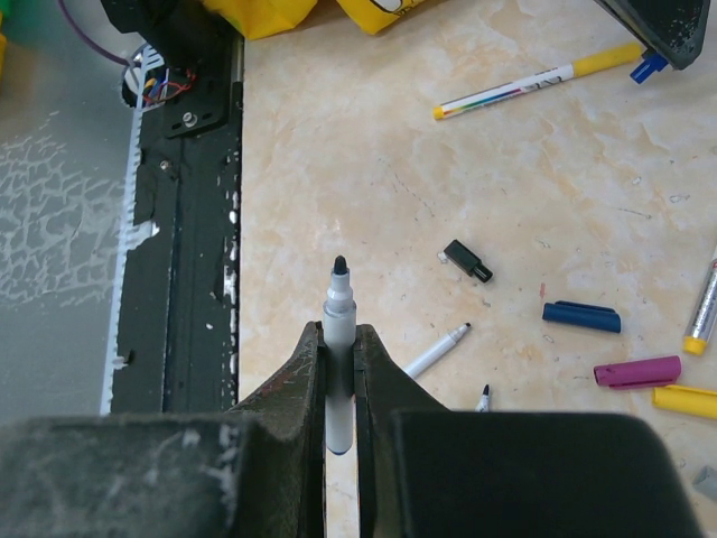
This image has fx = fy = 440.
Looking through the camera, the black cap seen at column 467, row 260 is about 28.5cm away.
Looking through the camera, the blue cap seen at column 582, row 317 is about 25.4cm away.
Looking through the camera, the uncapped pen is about 11.4cm away.
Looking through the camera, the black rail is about 39.0cm away.
